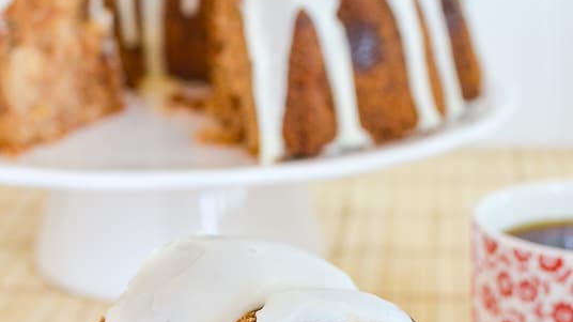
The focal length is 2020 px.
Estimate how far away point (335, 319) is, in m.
0.477
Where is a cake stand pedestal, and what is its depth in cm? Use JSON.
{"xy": [154, 220], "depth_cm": 83.9}
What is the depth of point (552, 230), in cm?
65.1
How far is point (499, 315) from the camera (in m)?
0.615
